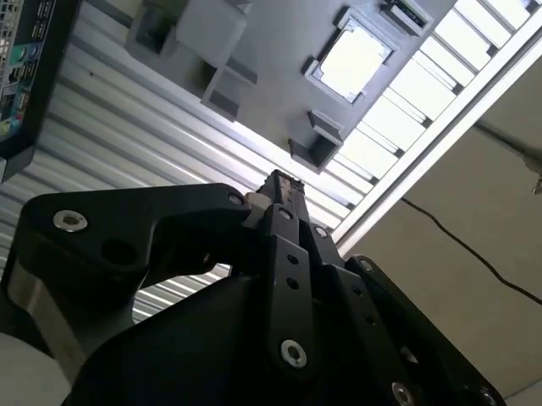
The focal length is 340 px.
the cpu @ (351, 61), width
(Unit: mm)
43 mm.
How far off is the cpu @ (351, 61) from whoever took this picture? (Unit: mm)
284 mm.
